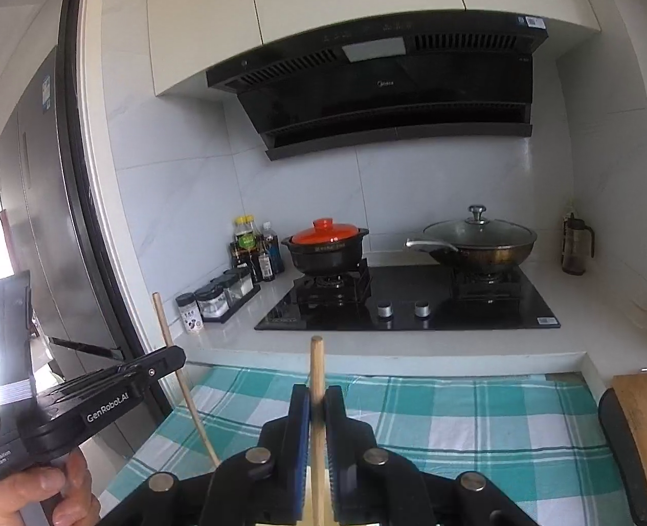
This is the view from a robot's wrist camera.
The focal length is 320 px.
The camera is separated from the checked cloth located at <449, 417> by 46.6 cm.
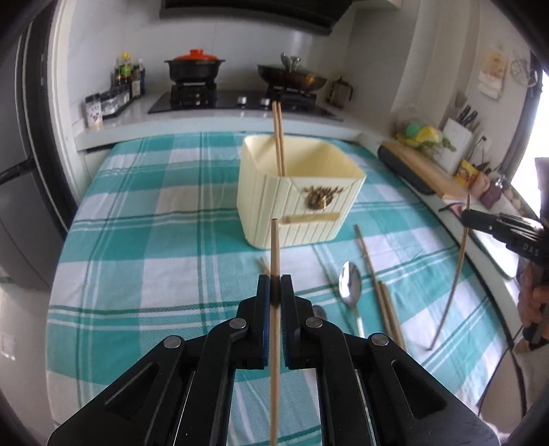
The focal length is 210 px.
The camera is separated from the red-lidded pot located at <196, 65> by 57.1 cm.
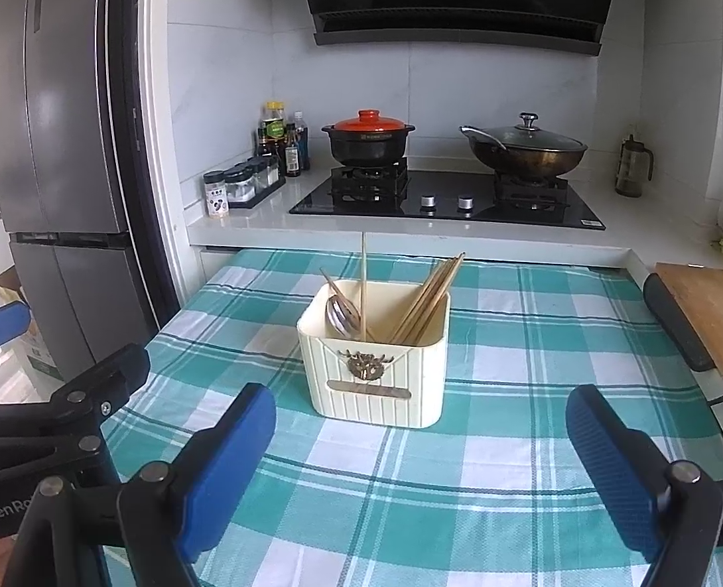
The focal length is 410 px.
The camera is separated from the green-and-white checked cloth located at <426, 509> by 36.9 cm.
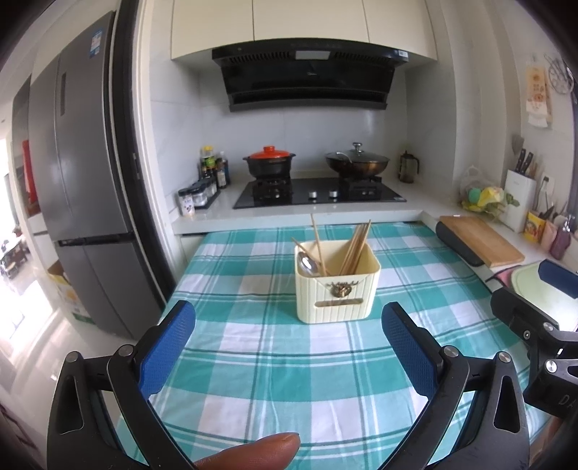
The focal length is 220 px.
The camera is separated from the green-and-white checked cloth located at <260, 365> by 35.8 cm.
